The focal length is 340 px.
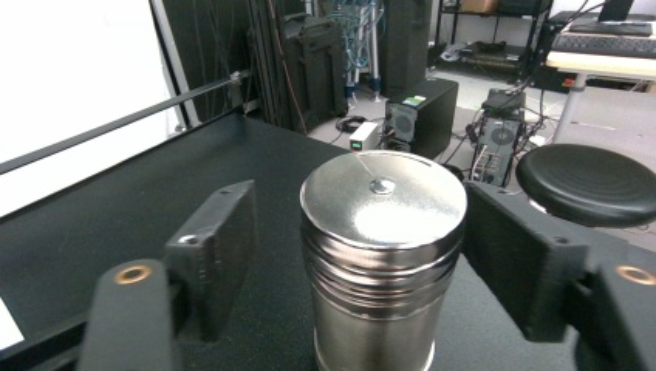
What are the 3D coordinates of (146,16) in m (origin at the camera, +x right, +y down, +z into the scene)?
(-0.804, -0.746, 1.478)

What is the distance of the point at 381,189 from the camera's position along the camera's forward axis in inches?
2.87

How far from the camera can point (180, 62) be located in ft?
5.563

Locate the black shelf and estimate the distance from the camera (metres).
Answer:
(116, 224), 0.200 metres

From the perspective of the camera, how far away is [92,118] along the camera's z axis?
145.4cm

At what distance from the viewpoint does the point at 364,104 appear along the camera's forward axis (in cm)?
229.9

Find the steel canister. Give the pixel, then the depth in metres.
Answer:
[382,262], 0.062 metres

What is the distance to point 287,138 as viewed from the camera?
277 mm

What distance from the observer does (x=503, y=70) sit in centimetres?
245.4

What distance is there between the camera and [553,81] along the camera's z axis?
2222 millimetres

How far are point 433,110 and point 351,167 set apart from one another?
5.144 ft

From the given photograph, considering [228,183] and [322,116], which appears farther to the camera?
[322,116]

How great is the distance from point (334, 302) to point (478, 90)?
2.679 meters

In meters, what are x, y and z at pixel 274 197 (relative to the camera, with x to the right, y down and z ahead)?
(-0.034, 0.008, 0.213)

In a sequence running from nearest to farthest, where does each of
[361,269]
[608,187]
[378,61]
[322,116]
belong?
[361,269], [608,187], [322,116], [378,61]

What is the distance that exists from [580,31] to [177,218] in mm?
1400

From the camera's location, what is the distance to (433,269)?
6.6 centimetres

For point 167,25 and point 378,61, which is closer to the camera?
point 167,25

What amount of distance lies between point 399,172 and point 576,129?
1.631 m
